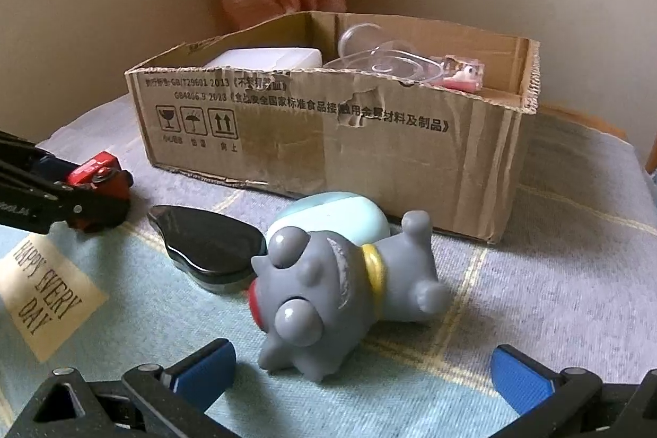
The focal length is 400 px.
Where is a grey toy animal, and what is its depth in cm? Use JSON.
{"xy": [317, 293], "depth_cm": 13.0}
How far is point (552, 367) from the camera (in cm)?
14.9
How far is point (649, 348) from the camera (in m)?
0.15
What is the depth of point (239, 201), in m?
0.23
